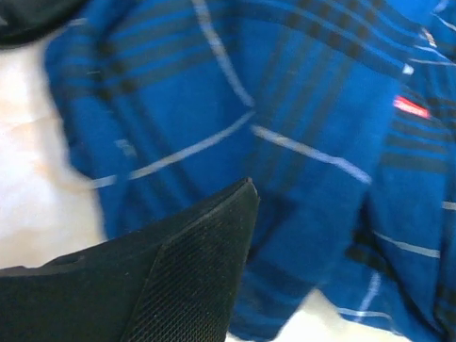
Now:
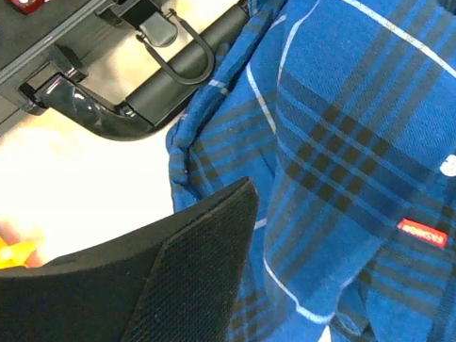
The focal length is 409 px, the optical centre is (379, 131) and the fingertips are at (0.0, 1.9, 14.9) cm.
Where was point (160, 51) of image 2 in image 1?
out of view
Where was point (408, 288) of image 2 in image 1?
[414, 151]
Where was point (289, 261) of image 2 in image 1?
[305, 121]
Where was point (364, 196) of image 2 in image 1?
[371, 42]
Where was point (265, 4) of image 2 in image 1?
out of view
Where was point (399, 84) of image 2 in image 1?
out of view
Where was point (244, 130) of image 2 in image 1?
[177, 32]
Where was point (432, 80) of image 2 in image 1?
out of view
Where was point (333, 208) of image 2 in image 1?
[342, 55]
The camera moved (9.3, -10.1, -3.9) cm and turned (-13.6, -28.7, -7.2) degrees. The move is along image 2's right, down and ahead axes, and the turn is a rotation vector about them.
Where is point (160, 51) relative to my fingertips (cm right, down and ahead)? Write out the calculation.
Match in image 1: out of view, so can't triangulate
Depth ≈ 24.8 cm
Right of the camera = (x - centre x) · depth / focal length = (160 - 379) · 24.8 / 409 = -13.3 cm
Down from the camera = (y - centre y) · depth / focal length = (51 - 131) · 24.8 / 409 = -4.9 cm
From the fingertips = (right, down, depth) - fingertips = (-13.3, -4.9, 24.8) - (0.0, 1.9, 14.9) = (-13.3, -6.8, 9.9) cm
Between the fingers? no
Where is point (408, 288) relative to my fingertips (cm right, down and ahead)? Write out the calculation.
Match in image 1: (414, 151)
Lens distortion: small
Corrected for the turn = (414, 151) rotated by (13.6, 28.7, 7.2) degrees = (657, 66)
Parallax in x = 657 - 408 = 249 px
Pixels from centre = 657 - 379 = 278 px
Depth = (focal length · move right - pixels from centre · move ahead) / parallax = (409 · 9.3 - 278 · (-3.9)) / 249 = (3803.7 - (-1084.2)) / 249 = 4887.9 / 249 = 19.6 cm
Right of the camera = (x - centre x) · depth / focal length = (408 - 379) · 19.6 / 409 = 1.4 cm
Down from the camera = (y - centre y) · depth / focal length = (288 - 131) · 19.6 / 409 = 7.5 cm
From the fingertips = (right, down, depth) - fingertips = (1.4, 7.5, 19.6) - (0.0, 1.9, 14.9) = (1.4, 5.6, 4.7) cm
Between the fingers? no
